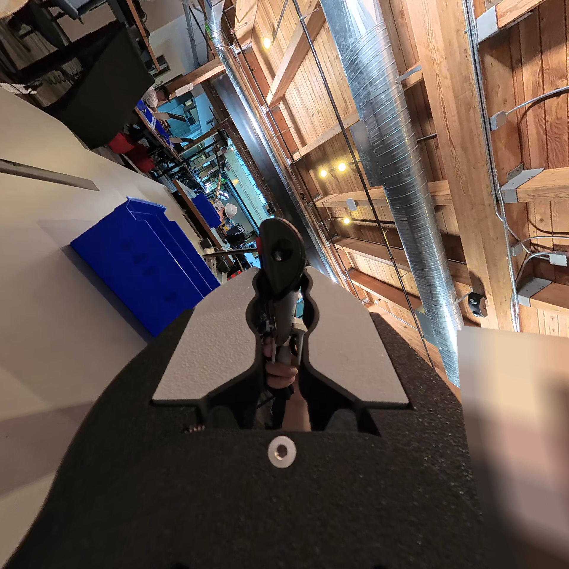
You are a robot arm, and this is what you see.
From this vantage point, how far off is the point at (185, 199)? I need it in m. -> Estimated at 1.746m.
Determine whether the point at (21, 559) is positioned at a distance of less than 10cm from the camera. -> yes
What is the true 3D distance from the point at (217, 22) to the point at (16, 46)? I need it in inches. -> About 129.2in, straight-line.
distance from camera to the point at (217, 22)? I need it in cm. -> The camera is 437.4cm from the point at (217, 22).
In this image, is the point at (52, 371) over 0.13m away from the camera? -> yes
